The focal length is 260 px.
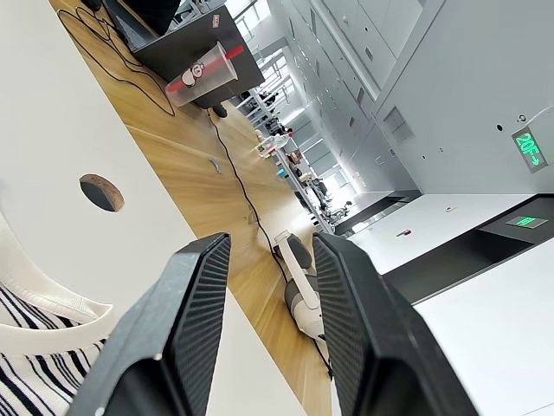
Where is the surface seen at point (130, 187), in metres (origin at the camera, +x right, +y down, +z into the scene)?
(-0.180, -0.045, 0.327)

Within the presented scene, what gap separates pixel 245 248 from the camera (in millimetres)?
543

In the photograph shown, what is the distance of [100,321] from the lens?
193 mm

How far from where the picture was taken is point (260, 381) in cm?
34.2

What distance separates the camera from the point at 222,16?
52.8 cm

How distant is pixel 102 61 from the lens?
443 millimetres

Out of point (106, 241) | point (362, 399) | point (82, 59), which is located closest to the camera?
point (362, 399)

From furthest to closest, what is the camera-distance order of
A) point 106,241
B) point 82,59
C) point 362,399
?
1. point 82,59
2. point 106,241
3. point 362,399

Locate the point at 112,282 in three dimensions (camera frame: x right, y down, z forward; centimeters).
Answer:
(-14.6, 5.2, 23.6)

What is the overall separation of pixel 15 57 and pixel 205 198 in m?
0.30

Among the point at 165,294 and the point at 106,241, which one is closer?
the point at 165,294

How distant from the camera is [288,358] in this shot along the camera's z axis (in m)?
0.45

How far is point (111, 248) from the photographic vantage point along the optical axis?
0.25m

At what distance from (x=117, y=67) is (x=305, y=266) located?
0.56 m

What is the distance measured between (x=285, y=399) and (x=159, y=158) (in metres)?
0.41

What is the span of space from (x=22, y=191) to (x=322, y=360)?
1.867ft

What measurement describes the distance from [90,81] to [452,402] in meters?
0.50

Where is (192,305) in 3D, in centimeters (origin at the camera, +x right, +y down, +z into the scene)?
(-2.0, 2.0, 6.4)

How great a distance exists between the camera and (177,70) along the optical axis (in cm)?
63.0

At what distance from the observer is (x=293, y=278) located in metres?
0.56

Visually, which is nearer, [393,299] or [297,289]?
[393,299]

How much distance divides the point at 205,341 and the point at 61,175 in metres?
0.27

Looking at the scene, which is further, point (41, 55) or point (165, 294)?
point (41, 55)
